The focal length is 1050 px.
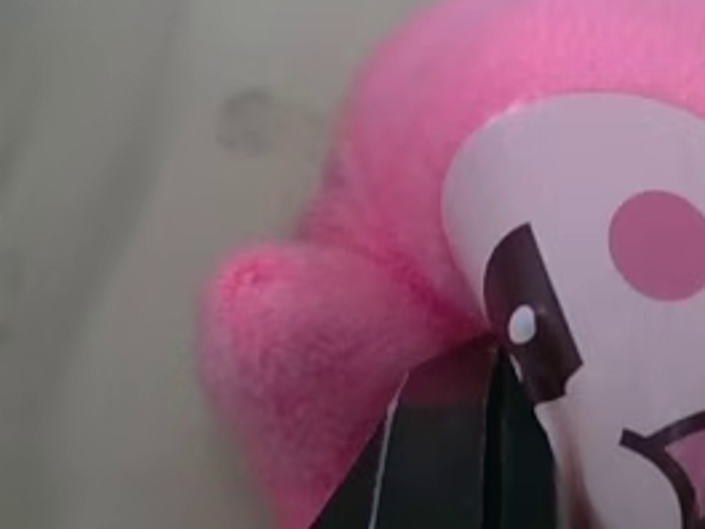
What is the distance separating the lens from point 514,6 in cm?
9.5

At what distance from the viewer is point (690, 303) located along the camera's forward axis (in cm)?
6.9

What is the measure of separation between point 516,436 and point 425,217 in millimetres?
26

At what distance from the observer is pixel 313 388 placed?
9.6 cm

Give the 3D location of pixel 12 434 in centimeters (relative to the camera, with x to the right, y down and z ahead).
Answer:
(-3.7, 1.9, 12.2)

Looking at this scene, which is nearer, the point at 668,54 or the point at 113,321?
the point at 668,54

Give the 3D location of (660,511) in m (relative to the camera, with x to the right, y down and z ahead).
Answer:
(0.019, 0.016, 0.064)

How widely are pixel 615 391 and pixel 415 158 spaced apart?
0.033m

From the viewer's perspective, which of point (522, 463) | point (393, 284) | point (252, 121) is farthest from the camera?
point (252, 121)

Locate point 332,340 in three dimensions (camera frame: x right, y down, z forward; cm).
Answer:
(-0.2, 0.7, 9.6)

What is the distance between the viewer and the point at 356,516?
0.066m

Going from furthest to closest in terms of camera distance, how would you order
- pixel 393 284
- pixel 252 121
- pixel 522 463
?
pixel 252 121
pixel 393 284
pixel 522 463

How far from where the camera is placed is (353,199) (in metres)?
0.106

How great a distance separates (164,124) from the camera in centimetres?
13.5

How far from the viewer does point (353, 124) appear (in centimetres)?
11.6

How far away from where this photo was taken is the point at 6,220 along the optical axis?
5.17 inches

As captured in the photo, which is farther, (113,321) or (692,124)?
(113,321)

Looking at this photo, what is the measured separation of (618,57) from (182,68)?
6.8 centimetres

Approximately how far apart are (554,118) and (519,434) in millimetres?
25

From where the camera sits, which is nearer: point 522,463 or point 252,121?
point 522,463

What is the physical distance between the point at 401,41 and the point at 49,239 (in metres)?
0.050

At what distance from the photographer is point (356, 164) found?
10.8 centimetres
